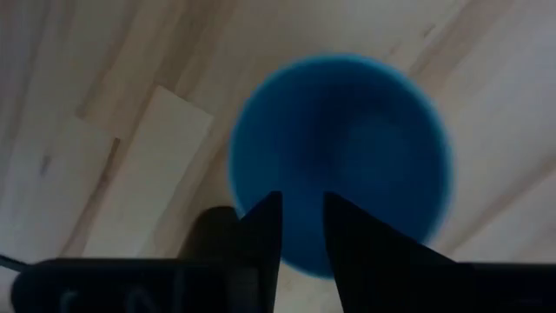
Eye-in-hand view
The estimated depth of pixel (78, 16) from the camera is 0.168 meters.
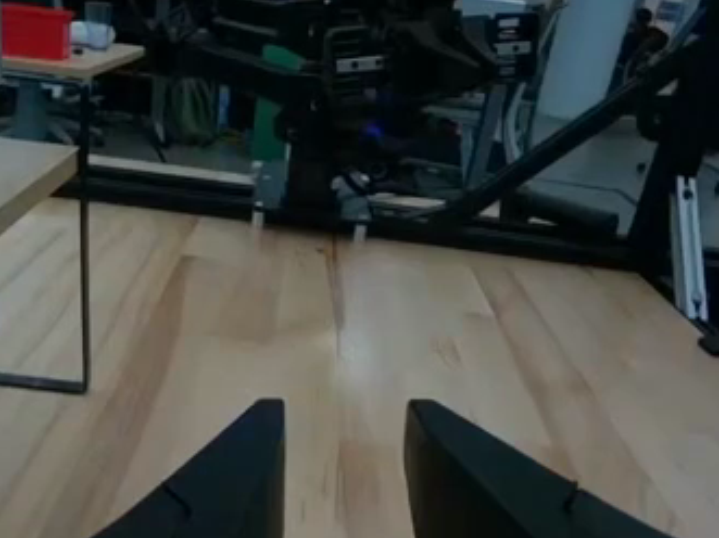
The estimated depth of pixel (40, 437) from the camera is 0.361 meters.
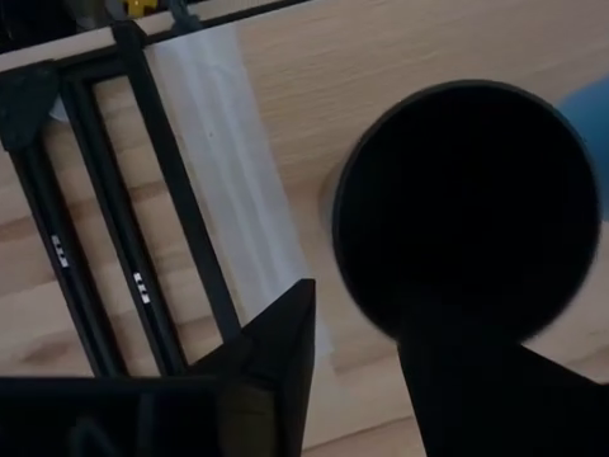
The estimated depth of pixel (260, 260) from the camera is 0.240 meters.
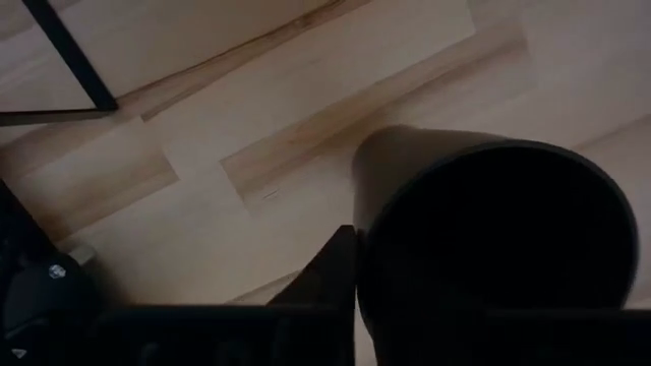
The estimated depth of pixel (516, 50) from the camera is 0.202 meters.
